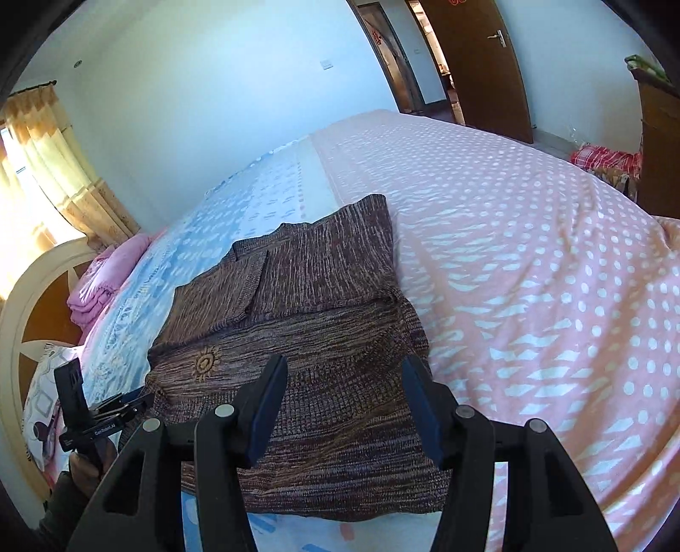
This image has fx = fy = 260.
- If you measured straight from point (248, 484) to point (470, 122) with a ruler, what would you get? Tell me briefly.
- Somewhere around 305.2 cm.
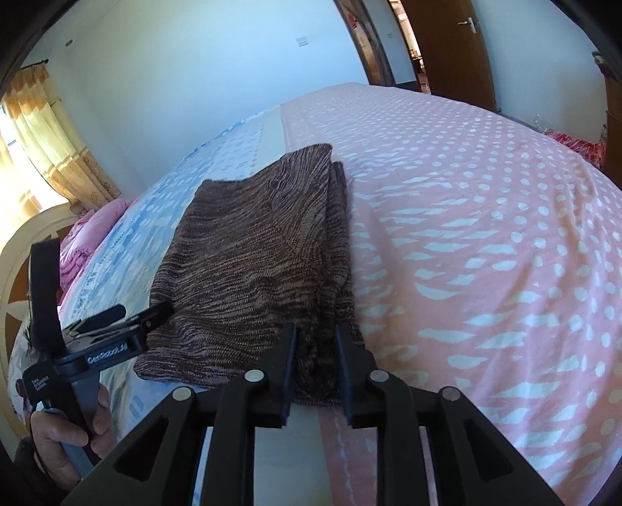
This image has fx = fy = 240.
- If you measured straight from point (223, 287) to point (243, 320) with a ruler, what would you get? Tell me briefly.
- Somewhere around 3.9 cm.
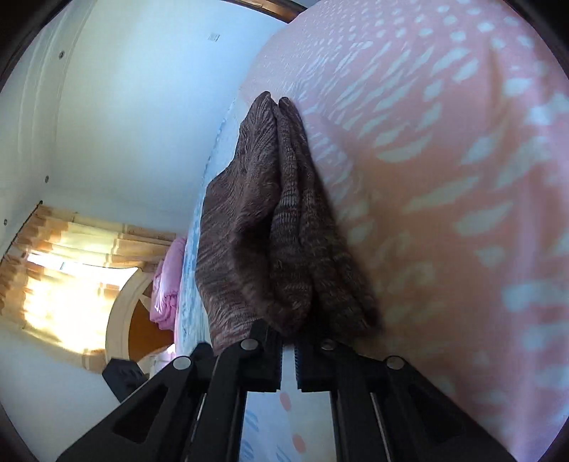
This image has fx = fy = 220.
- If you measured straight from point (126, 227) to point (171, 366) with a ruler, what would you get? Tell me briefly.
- Somewhere around 239.8 cm.
